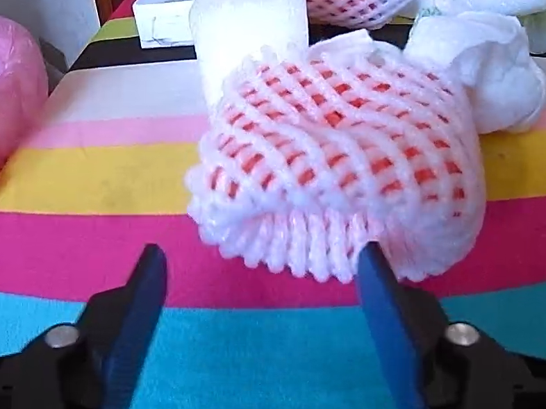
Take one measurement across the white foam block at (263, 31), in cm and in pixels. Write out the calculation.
Physical size ≈ 5.3 cm
Opposite edges: (194, 44), (308, 24)
Size in pixels = √((308 - 194)² + (44 - 24)²) = 116 px
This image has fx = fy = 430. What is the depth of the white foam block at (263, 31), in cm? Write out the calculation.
Distance = focal length × physical size / size in pixels = 430 × 5.3 / 116 = 19.6 cm
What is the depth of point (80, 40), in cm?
96.3
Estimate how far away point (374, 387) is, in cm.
11.1
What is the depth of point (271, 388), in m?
0.114
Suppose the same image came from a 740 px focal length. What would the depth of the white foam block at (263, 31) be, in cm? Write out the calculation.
Distance = focal length × physical size / size in pixels = 740 × 5.3 / 116 = 33.8 cm
